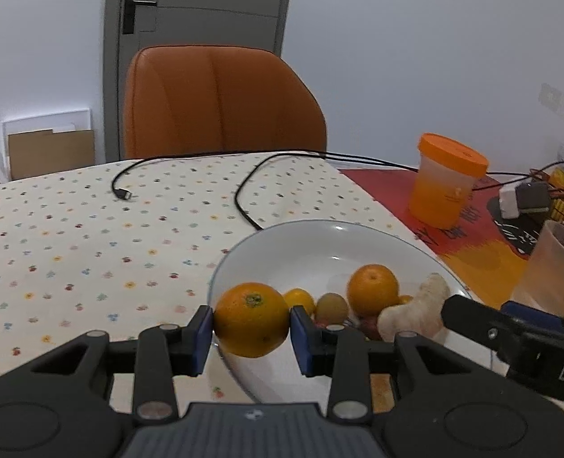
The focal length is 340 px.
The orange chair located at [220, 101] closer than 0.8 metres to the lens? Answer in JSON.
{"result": true}
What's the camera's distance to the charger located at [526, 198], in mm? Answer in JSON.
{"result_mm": 469}
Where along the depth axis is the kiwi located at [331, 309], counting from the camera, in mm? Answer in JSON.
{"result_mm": 227}
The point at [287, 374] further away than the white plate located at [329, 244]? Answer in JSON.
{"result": false}
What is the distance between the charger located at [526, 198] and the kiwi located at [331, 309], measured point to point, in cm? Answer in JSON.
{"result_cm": 47.8}
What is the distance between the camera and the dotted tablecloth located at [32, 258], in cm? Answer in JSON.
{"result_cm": 24.0}
